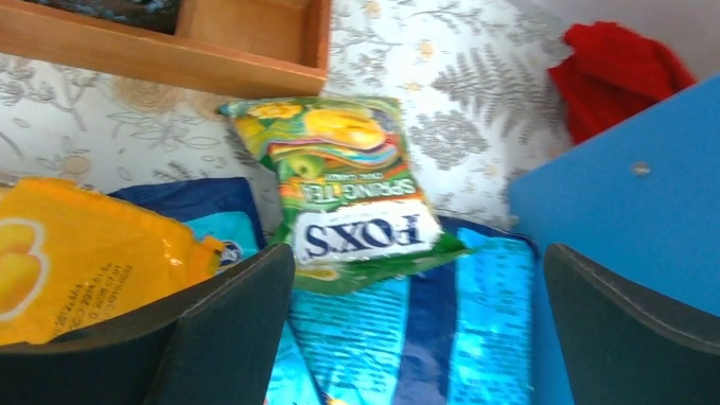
With respect to the fingers, the orange candy bag at (x=83, y=257) is located on the left.
The photo places the orange candy bag at (x=83, y=257) at a depth of 7 inches.
